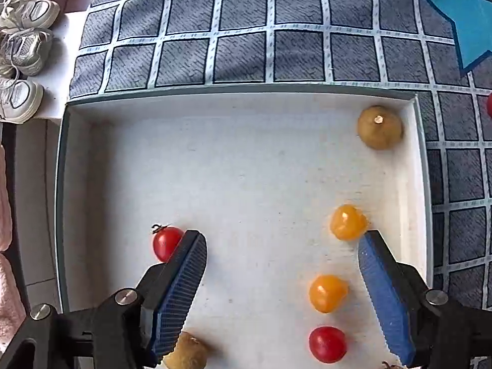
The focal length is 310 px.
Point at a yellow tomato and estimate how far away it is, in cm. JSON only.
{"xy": [347, 224], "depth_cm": 16.6}
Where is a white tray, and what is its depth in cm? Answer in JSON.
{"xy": [252, 167], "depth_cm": 18.4}
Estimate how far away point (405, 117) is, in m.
0.174
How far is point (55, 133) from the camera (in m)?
0.715
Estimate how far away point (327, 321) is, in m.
0.169
